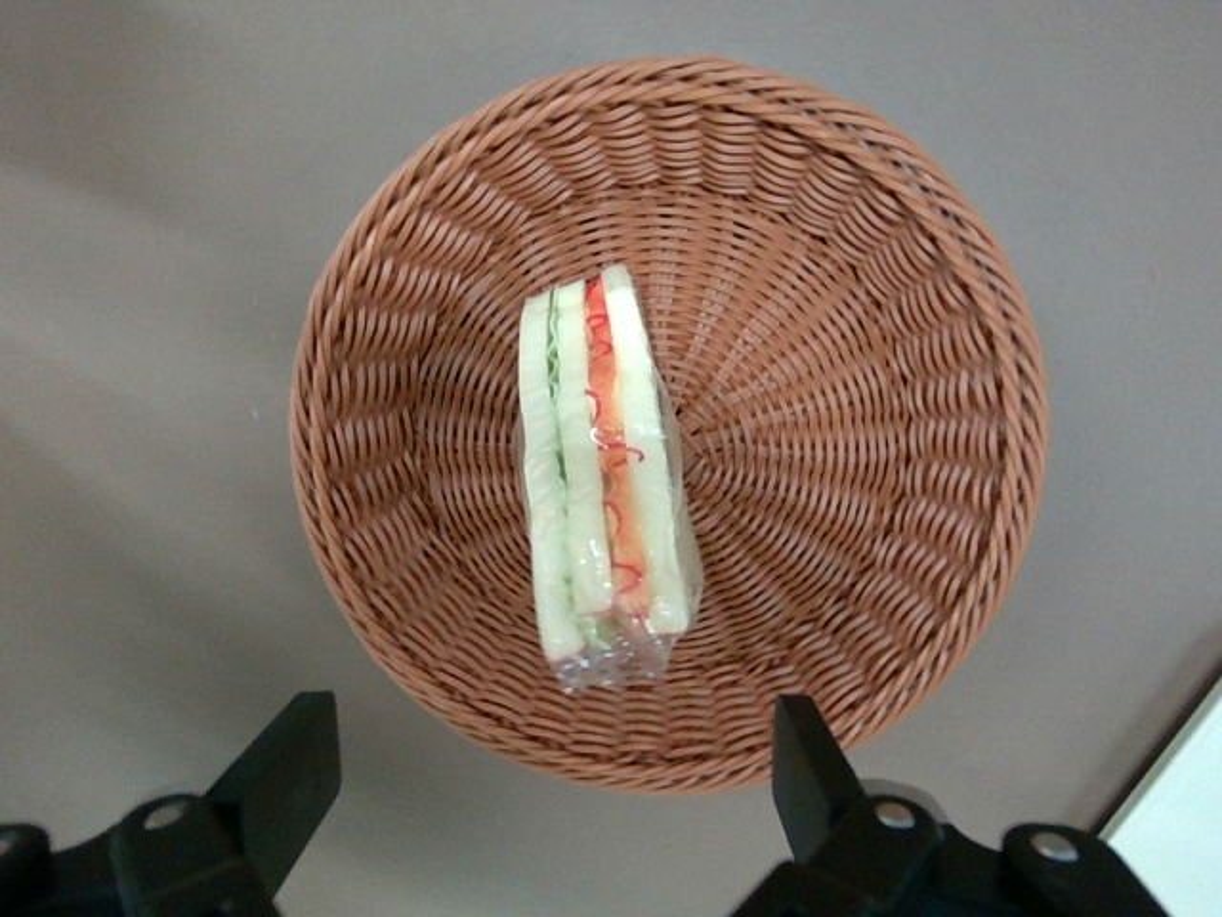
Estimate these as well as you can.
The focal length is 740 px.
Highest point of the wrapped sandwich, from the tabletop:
133mm.
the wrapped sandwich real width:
52mm.
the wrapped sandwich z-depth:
231mm.
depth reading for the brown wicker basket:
311mm.
